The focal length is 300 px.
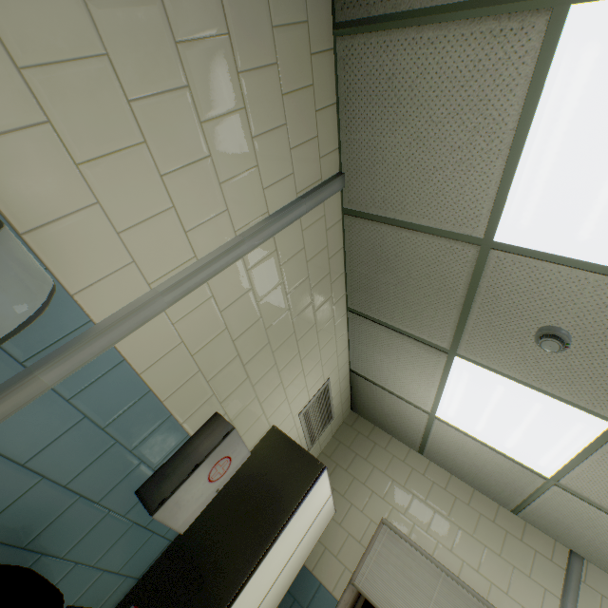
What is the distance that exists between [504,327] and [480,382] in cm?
63

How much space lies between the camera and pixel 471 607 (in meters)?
2.72

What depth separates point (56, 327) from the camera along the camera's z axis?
1.11 metres

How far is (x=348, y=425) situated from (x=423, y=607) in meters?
1.83

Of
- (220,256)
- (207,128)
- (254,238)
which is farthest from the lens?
(254,238)

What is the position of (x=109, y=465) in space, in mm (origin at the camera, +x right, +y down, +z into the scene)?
(-956, 792, 1496)

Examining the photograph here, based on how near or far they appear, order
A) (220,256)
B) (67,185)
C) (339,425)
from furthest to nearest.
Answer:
1. (339,425)
2. (220,256)
3. (67,185)

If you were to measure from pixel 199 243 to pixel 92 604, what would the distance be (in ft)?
7.08

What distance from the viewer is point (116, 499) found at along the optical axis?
160 centimetres

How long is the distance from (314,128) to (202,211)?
0.87 meters

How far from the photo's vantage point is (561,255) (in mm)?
1528

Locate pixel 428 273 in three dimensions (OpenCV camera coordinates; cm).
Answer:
(86, -21, 209)

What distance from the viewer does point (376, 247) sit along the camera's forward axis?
2254mm

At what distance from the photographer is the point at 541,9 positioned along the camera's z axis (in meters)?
1.12

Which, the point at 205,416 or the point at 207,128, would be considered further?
the point at 205,416

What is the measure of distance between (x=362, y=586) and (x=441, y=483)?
1.34m

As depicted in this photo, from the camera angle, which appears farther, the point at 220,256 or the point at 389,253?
the point at 389,253

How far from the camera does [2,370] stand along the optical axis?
40.4 inches

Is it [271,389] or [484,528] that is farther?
[484,528]

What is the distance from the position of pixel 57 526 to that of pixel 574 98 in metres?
2.86

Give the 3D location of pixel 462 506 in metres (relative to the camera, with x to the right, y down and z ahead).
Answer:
(1.72, 2.20, 3.30)

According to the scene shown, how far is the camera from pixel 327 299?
260 cm

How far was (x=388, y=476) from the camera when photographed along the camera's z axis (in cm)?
361
